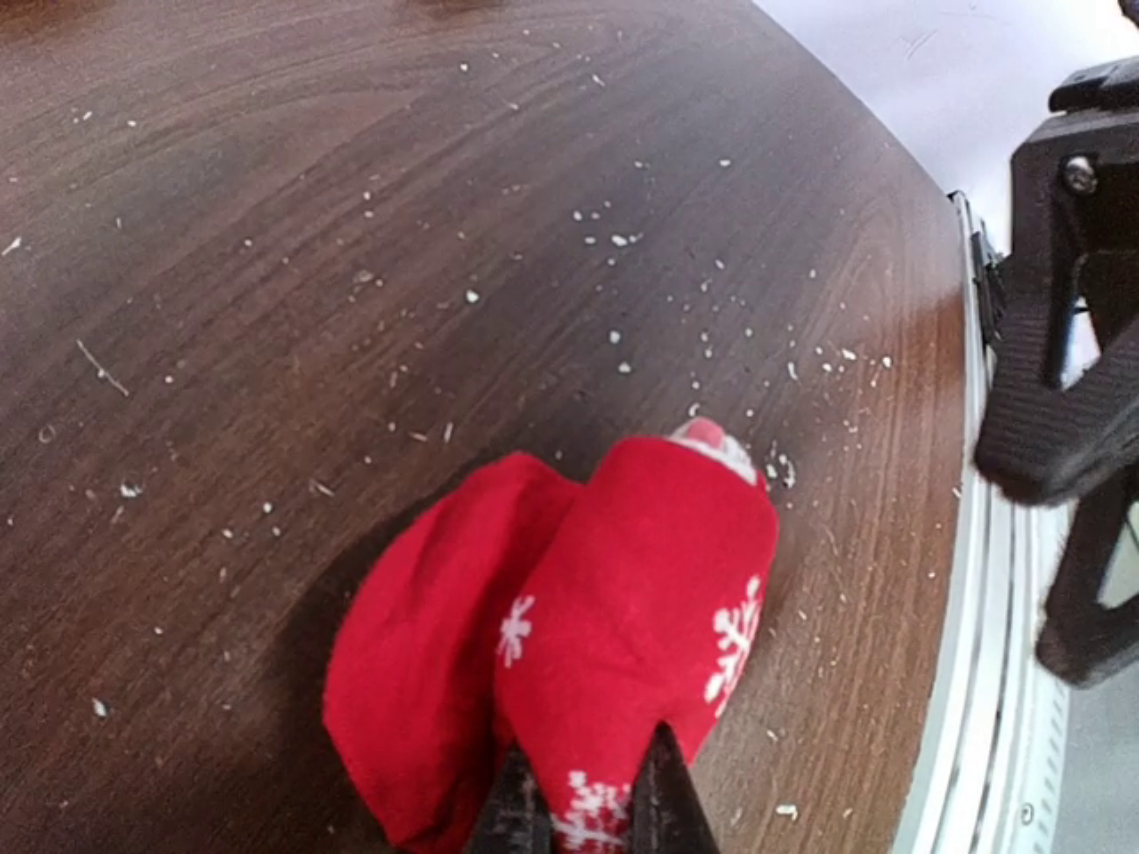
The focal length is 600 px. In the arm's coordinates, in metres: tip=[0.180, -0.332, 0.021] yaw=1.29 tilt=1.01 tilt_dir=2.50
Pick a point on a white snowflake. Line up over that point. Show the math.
White snowflake: pixel (516, 627)
Where the gripper would land: (592, 749)
Error right in the picture ≈ -0.018 m
Error up in the picture ≈ 0.020 m
Picture right, in the arm's axes = (cos(yaw), sin(yaw)) = (cos(1.29), sin(1.29)) = (0.277, 0.961)
Picture up, in the arm's axes = (-sin(yaw), cos(yaw)) = (-0.961, 0.277)
Move = error right × picture right + error up × picture up = -0.018 × (0.277, 0.961) + 0.020 × (-0.961, 0.277) = (-0.024, -0.012) m
Target = tip + move = (0.180, -0.332) + (-0.024, -0.012) = (0.156, -0.344) m
Distance to move = √((-0.024)² + (-0.012)²) = 0.027 m
Lined up before moving (within 0.02 m)? 0.027 ≥ 0.02, so no
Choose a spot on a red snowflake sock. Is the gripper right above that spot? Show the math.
Red snowflake sock: pixel (410, 694)
Where the gripper would land: (592, 749)
Error right in the picture ≈ -0.032 m
Error up in the picture ≈ 0.009 m
Picture right, in the arm's axes = (cos(yaw), sin(yaw)) = (cos(1.29), sin(1.29)) = (0.277, 0.961)
Picture up, in the arm's axes = (-sin(yaw), cos(yaw)) = (-0.961, 0.277)
Move = error right × picture right + error up × picture up = -0.032 × (0.277, 0.961) + 0.009 × (-0.961, 0.277) = (-0.018, -0.028) m
Target = tip + move = (0.180, -0.332) + (-0.018, -0.028) = (0.162, -0.360) m
Distance to move = √((-0.018)² + (-0.028)²) = 0.033 m
Lined up (within 0.02 m)? 0.033 ≥ 0.02, so no
